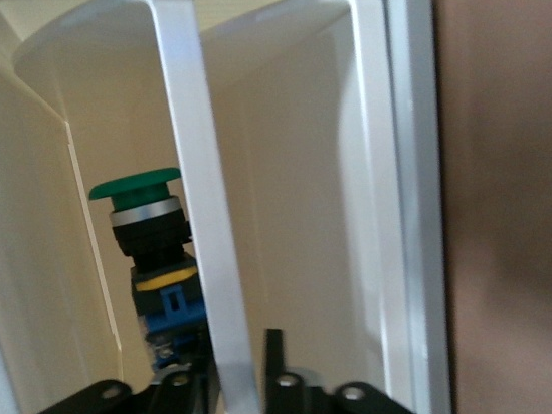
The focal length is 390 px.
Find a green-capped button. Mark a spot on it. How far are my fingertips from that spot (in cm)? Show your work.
Where the fingertips would meet: pixel (243, 365), depth ≈ 16.4 cm
Green-capped button: pixel (140, 189), depth ≈ 13.9 cm
Ahead = object depth − fingertip depth = 13.9 − 16.4 = -2.5 cm
Right of the fingertips ≈ -3.5 cm
Down from the fingertips ≈ -7.3 cm
Straight-line distance = √(ahead² + right² + down²) = √((-2.5)² + (-3.5)² + (-7.3)²) = 8.5 cm
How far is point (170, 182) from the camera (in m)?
0.152
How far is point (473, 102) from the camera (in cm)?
13.1
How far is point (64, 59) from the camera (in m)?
0.167
